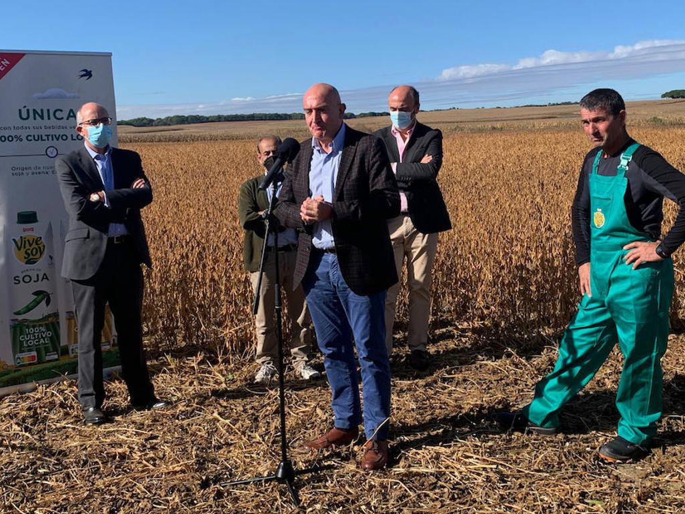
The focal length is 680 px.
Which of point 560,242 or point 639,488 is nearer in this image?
point 639,488

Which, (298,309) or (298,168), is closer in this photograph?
(298,168)

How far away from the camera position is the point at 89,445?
4154mm

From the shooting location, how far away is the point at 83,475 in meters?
3.77

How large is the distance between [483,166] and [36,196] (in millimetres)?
15976

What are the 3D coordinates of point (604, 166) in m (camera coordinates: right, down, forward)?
(1.35, -0.47, 3.47)

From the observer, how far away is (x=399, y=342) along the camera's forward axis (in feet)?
19.8

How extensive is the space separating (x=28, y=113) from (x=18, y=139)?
0.66 ft

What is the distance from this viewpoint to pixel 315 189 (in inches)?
142

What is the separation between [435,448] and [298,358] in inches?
68.0

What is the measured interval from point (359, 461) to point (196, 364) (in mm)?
2270

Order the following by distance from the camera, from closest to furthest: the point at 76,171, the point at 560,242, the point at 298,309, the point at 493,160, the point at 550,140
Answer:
the point at 76,171, the point at 298,309, the point at 560,242, the point at 493,160, the point at 550,140

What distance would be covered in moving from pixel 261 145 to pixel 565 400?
2649mm

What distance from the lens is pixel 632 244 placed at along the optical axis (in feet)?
10.9

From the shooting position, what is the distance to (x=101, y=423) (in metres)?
4.49

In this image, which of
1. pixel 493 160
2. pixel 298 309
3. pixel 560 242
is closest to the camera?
pixel 298 309

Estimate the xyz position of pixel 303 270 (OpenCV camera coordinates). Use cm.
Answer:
(-21, 7, 366)

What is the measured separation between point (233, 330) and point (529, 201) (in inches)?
258

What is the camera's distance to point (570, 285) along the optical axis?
20.5 feet

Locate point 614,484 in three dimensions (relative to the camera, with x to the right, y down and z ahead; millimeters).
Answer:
(1369, 1146, 3385)

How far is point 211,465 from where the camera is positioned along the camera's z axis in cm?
381

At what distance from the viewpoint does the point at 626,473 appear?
3500 mm

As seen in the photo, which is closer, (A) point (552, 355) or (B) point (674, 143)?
(A) point (552, 355)
